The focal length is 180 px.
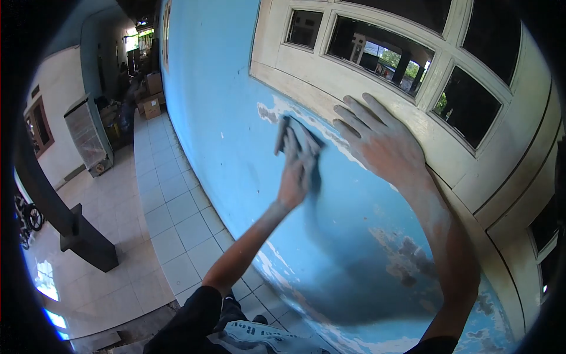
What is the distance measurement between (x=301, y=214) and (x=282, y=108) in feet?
0.947

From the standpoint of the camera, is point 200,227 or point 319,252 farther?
point 200,227

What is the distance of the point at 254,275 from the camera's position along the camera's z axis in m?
1.383

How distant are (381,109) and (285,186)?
234 millimetres

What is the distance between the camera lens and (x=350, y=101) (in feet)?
0.798

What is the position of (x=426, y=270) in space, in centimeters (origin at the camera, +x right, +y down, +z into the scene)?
(25.5, 17.0, 24.3)

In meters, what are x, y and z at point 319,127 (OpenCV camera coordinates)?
(0.049, -0.101, 0.327)

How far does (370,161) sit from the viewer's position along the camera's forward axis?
23.0cm

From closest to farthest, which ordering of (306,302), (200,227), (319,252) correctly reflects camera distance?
(319,252) < (306,302) < (200,227)

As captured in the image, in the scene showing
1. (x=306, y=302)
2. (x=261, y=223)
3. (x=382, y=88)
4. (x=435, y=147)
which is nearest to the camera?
(x=435, y=147)

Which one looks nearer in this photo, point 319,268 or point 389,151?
point 389,151

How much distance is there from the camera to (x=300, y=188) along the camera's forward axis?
1.187 feet

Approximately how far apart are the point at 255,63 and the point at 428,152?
0.422 m

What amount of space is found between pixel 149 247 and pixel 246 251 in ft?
6.586

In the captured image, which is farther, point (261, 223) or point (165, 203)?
point (165, 203)

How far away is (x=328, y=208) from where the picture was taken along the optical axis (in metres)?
0.405

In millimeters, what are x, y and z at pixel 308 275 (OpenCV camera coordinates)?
(63, 370, 641)

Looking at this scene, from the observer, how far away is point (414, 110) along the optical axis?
0.615 ft

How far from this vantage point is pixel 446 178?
184 mm

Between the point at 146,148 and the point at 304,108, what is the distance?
292.2 centimetres

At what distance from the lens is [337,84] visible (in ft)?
0.852

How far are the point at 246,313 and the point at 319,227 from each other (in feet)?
3.785

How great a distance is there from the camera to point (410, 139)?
0.644 ft
